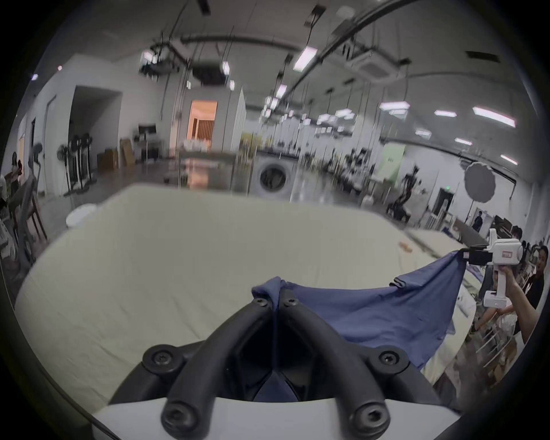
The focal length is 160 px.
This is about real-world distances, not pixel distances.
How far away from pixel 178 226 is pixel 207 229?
0.12 metres

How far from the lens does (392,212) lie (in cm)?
365.5

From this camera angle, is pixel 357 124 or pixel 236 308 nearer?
pixel 236 308

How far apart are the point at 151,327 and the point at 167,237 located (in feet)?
1.14

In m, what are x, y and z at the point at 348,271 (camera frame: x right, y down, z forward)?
(0.271, 0.189, 0.547)

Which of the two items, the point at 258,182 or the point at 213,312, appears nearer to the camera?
the point at 213,312

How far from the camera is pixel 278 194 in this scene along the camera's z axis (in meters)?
2.27

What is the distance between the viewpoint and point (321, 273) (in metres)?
0.52

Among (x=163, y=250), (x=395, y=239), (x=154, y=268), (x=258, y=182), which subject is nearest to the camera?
(x=154, y=268)

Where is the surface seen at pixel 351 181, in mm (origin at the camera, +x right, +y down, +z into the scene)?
(2467, -1282, 4847)

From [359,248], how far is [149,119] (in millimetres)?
7068

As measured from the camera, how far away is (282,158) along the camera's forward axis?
2033 mm

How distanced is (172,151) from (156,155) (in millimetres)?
958

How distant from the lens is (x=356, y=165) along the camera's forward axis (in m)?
4.69

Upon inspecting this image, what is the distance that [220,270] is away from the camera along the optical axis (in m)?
0.44

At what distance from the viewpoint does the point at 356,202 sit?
4.21 m

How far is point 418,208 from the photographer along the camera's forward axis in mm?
3672

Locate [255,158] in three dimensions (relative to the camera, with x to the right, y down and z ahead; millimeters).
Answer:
(-251, -800, 1985)

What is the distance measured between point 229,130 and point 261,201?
6.29 metres

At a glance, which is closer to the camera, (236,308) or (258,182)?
(236,308)

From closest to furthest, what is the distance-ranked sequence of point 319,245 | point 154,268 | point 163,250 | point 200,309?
point 200,309, point 154,268, point 163,250, point 319,245

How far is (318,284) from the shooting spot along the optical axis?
1.542ft

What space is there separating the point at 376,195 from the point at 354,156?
1804 millimetres
